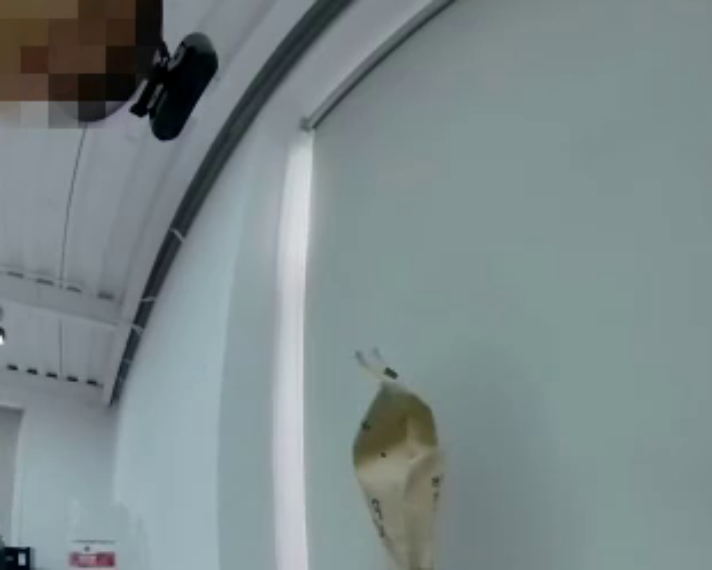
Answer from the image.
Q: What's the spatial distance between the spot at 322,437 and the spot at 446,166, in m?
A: 0.537 m.
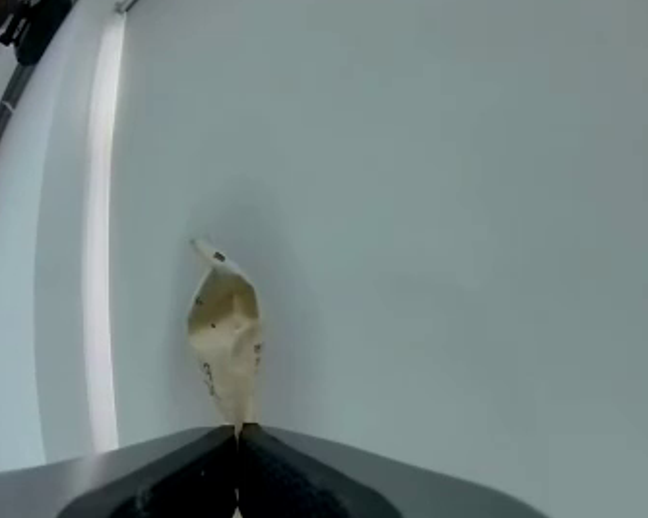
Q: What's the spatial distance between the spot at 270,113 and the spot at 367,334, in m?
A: 0.351 m.
